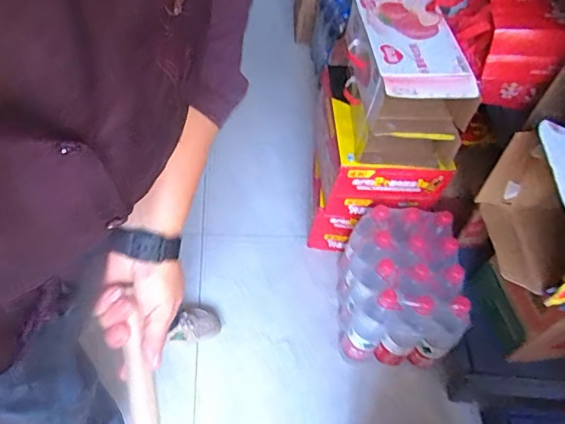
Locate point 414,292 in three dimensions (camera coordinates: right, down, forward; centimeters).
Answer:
(30.5, 19.6, 112.7)

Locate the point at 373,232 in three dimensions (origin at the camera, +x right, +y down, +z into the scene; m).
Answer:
(0.234, 0.060, 1.268)

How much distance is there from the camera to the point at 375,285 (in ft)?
3.978

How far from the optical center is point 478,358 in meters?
1.218

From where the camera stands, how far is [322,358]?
1272 mm

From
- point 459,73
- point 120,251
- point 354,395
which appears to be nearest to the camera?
point 120,251

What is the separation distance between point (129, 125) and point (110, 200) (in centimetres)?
5.1

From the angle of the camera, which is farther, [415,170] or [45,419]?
[415,170]

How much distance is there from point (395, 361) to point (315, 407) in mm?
237

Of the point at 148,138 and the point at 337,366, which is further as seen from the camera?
the point at 337,366

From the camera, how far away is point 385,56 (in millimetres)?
1141

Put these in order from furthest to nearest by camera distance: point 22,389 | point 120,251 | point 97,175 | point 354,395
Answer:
1. point 354,395
2. point 22,389
3. point 120,251
4. point 97,175

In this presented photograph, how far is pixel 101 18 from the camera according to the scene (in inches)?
8.31

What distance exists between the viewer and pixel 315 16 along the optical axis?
2181 mm

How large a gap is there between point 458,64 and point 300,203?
700 millimetres

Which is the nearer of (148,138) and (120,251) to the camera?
(148,138)

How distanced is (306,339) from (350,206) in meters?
0.392

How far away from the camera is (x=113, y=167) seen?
0.257 metres

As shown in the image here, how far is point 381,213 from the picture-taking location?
4.114 ft

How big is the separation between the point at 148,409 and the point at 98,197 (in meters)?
0.235

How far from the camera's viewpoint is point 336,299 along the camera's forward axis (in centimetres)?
141.2

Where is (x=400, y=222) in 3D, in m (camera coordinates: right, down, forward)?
(0.303, 0.035, 1.272)

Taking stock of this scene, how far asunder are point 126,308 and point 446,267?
937 mm
